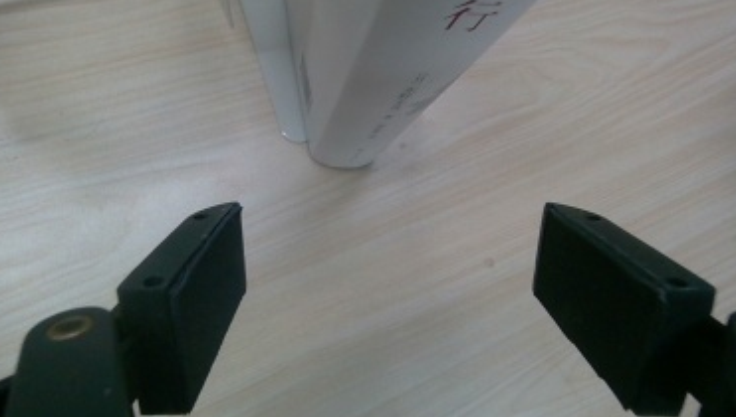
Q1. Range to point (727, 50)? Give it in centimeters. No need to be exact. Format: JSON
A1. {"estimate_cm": 34}

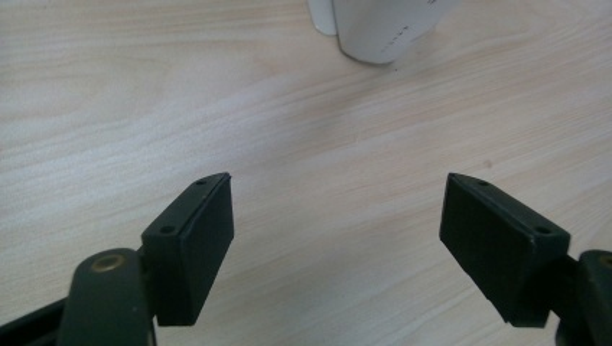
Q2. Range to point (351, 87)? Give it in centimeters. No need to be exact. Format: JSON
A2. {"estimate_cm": 18}

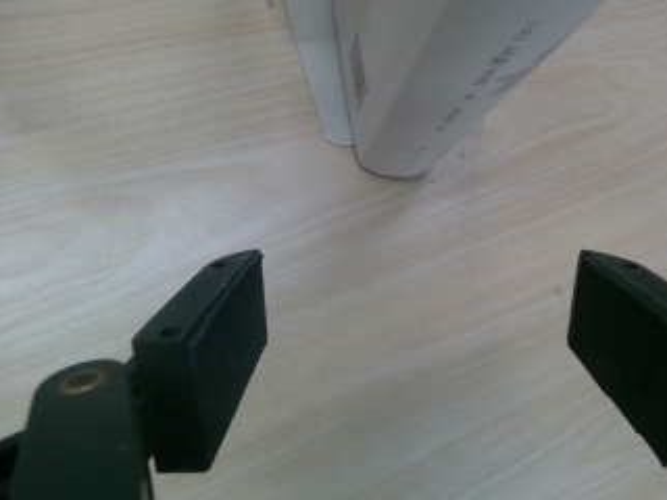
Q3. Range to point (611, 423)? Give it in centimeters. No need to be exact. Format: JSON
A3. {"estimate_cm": 22}

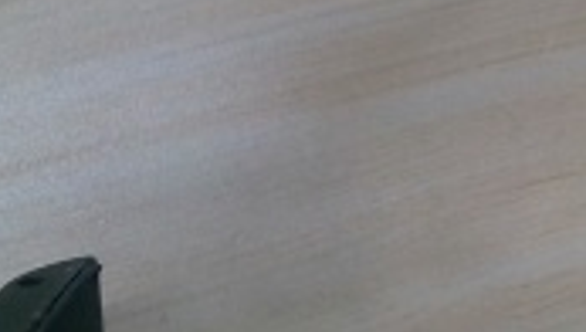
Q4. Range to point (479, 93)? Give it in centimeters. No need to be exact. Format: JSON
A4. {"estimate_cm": 15}

